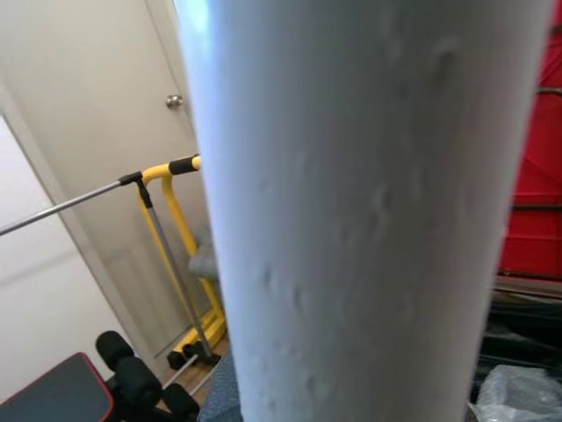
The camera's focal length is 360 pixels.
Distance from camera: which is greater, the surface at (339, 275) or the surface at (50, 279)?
surface at (50, 279)
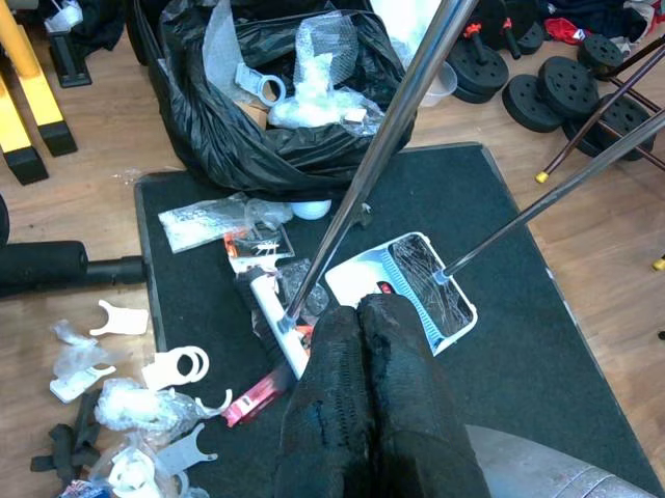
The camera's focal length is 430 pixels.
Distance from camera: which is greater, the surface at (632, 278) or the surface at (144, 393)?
surface at (632, 278)
